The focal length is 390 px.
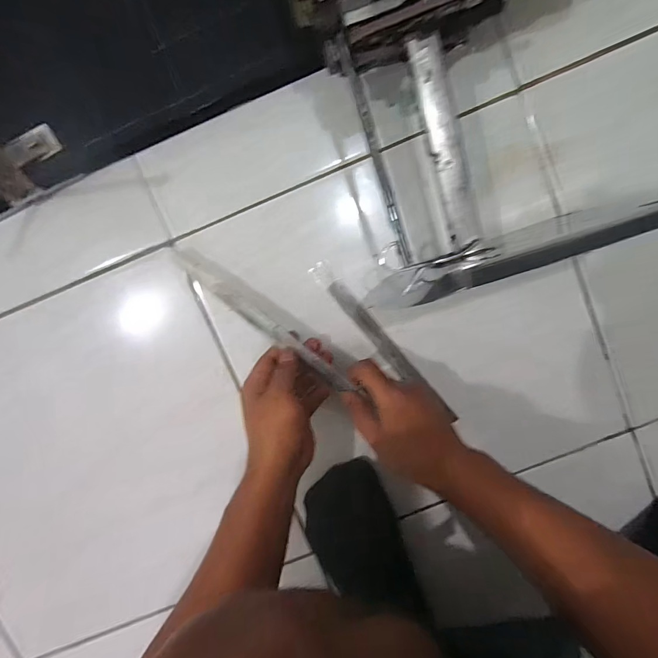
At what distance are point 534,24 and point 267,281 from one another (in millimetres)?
377

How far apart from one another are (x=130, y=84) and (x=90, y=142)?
2.83 inches

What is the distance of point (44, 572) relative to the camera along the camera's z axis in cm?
51.9

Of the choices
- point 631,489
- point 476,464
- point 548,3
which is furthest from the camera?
point 631,489

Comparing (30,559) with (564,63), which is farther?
(30,559)

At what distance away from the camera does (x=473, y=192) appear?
0.41 m

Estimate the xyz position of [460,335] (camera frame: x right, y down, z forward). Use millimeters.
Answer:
(152, 7, 444)

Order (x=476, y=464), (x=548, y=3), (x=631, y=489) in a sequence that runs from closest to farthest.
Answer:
(x=476, y=464)
(x=548, y=3)
(x=631, y=489)

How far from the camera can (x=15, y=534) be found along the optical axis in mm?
508

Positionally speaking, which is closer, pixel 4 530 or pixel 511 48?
pixel 511 48

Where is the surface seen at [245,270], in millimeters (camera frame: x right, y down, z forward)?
(-92, -64, 422)

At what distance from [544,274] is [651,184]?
162 mm

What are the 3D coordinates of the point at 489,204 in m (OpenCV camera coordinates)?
(0.172, -0.133, 0.415)

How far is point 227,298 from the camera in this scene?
0.41 metres

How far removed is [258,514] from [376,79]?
0.42 metres

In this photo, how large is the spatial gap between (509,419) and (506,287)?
15.7cm

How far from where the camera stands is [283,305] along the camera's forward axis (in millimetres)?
432

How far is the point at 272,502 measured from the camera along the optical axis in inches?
13.17

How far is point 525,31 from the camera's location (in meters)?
0.39

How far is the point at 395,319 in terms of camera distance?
1.421ft

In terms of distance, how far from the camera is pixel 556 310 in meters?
0.43

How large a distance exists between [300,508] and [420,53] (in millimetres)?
471
